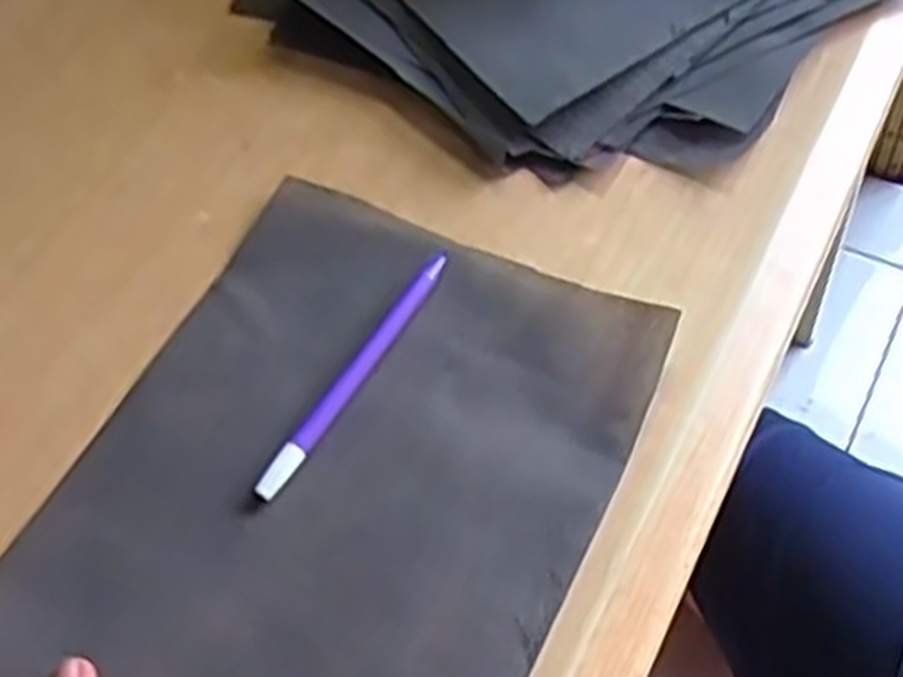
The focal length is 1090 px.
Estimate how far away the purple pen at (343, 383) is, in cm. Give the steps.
Opposite edges: (446, 256), (255, 503)
True size across the view ≈ 13.2 cm
Size in the image = √((446 - 255)² + (503 - 256)²) = 312 px
Depth = focal length · true size / size in the image = 1090 · 13.2 / 312 = 46.1 cm
